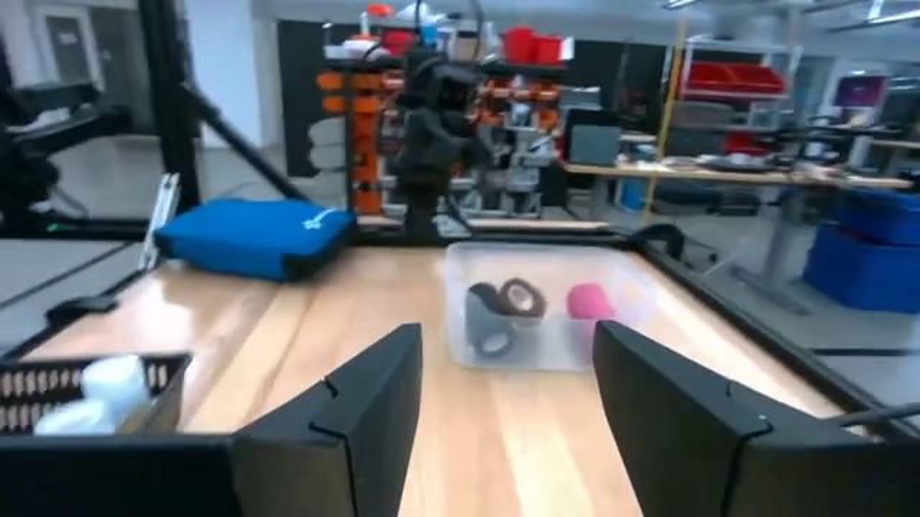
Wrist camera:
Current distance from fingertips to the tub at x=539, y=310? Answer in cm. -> 31.5 centimetres
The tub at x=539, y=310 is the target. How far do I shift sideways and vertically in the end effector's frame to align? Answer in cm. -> right 5.8 centimetres, down 13.4 centimetres
